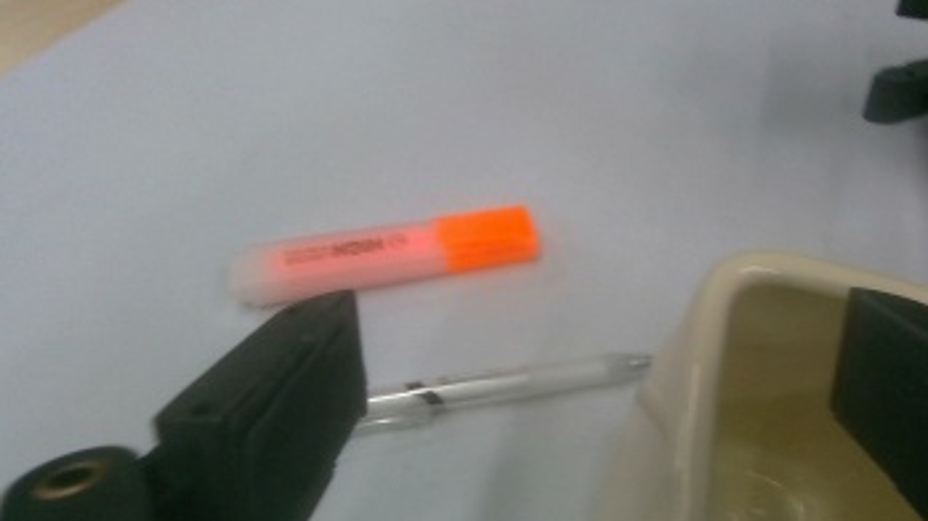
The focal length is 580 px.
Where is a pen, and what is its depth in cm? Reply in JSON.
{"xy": [408, 405], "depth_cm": 19.9}
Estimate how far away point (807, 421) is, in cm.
17.1
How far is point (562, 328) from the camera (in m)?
0.23
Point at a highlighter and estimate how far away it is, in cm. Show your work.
Position in the image: (293, 269)
Edge pixels: (229, 281), (533, 228)
Span in pixels = √((533 - 229)² + (281 - 228)²) = 309 px
True span ≈ 12.0 cm
Depth = focal length · true span / span in pixels = 580 · 12.0 / 309 = 22.5 cm
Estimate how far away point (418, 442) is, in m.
0.20
